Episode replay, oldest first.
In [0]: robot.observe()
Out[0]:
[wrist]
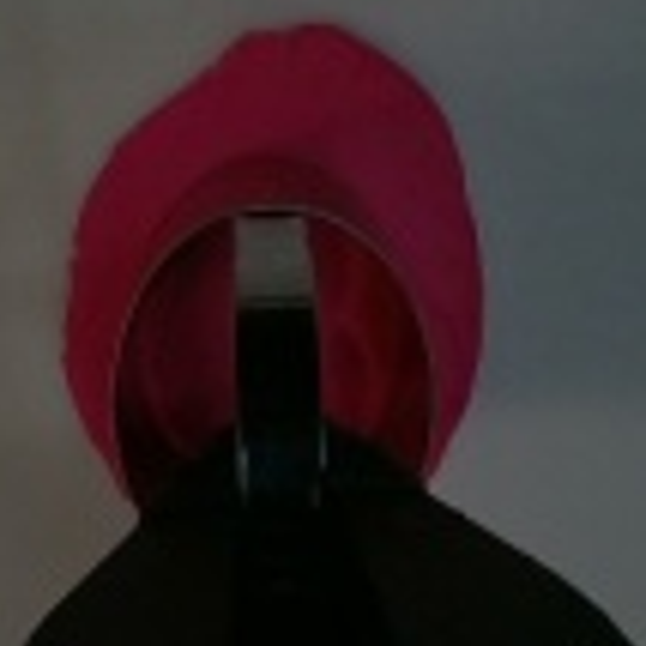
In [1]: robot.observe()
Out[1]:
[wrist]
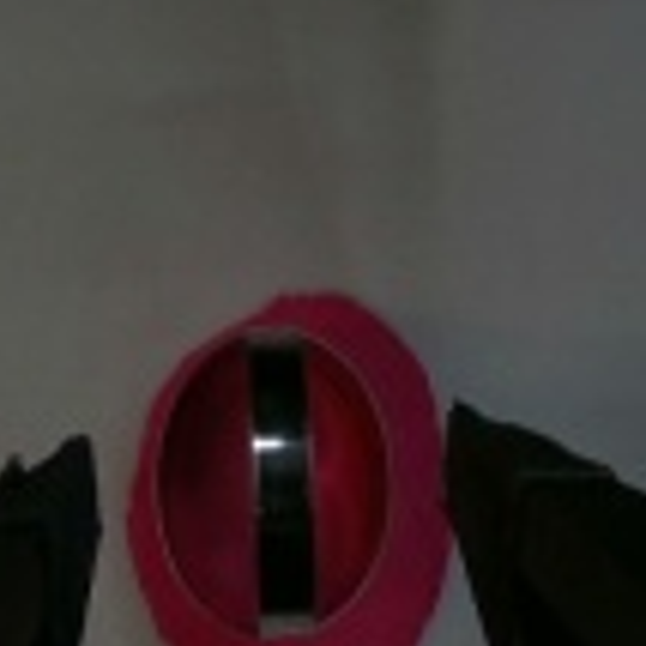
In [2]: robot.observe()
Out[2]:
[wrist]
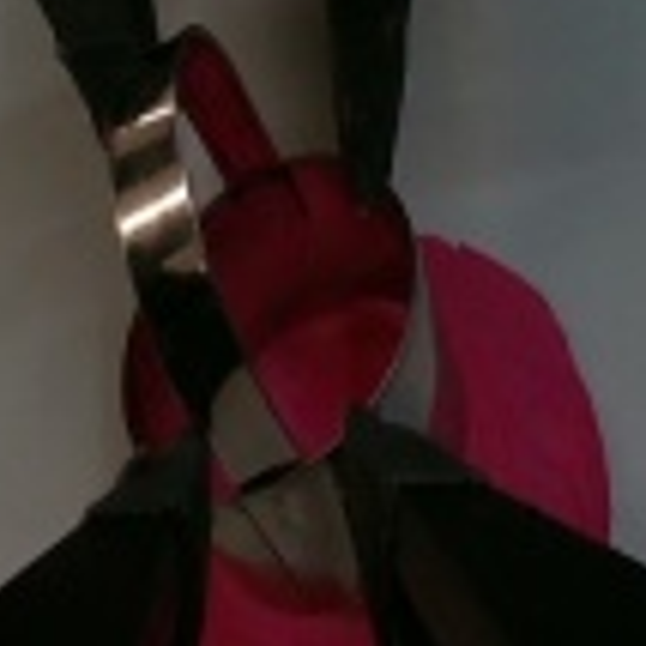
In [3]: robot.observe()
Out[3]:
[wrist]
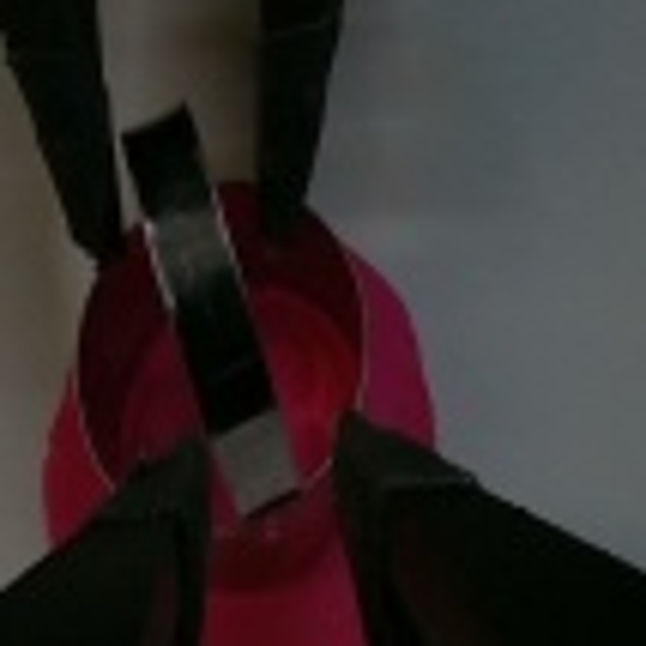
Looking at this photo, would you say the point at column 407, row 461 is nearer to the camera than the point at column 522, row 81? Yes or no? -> Yes
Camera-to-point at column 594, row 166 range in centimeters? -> 22.7
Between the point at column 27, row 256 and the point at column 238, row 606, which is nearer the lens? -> point at column 238, row 606
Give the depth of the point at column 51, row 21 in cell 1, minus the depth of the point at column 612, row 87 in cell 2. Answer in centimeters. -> 5.6
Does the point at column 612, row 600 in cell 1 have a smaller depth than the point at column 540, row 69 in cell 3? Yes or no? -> Yes
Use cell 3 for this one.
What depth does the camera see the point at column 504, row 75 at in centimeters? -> 23.8
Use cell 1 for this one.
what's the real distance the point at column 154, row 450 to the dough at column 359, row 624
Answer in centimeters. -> 6.5
